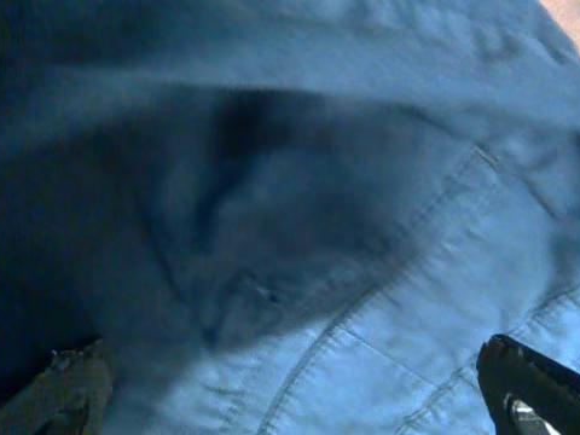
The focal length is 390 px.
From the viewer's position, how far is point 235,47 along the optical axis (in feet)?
0.447

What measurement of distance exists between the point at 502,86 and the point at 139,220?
0.481 ft

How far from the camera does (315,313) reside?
15.3cm

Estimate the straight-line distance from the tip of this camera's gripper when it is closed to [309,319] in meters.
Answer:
0.058

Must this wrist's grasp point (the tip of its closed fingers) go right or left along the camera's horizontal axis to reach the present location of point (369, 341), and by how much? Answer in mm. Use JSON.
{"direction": "right", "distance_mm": 31}

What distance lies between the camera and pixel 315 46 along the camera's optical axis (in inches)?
5.54

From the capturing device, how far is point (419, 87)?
0.147 metres

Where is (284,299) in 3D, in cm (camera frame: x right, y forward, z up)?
(-0.2, 15.0, -3.1)

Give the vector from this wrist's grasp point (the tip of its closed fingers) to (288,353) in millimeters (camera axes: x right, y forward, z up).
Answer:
(-2, 57, -19)

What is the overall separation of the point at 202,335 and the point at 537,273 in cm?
14.1

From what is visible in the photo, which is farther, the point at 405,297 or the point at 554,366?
the point at 405,297

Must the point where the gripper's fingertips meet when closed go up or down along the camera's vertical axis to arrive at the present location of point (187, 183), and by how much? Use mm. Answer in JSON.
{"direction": "up", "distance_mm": 46}

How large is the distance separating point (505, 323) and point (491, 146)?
0.248ft

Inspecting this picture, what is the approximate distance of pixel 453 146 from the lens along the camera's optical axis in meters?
0.152

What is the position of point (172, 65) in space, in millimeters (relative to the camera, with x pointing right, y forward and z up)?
(-40, 134, 52)

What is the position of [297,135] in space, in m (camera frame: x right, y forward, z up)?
(0.003, 0.144, 0.030)

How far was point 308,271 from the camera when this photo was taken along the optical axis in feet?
0.495

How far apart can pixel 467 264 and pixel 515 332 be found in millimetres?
41

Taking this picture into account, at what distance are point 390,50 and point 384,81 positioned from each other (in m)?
0.012

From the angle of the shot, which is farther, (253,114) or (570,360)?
(570,360)

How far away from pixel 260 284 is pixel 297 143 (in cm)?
5.5

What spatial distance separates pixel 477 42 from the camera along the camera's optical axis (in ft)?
0.487

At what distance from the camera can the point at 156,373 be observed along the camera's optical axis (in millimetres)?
146

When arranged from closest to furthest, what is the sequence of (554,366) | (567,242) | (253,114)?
(554,366) → (253,114) → (567,242)

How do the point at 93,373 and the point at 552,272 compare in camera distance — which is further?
the point at 552,272

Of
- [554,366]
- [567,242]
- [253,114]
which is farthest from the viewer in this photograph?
[567,242]

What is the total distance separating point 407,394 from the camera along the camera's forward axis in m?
0.165
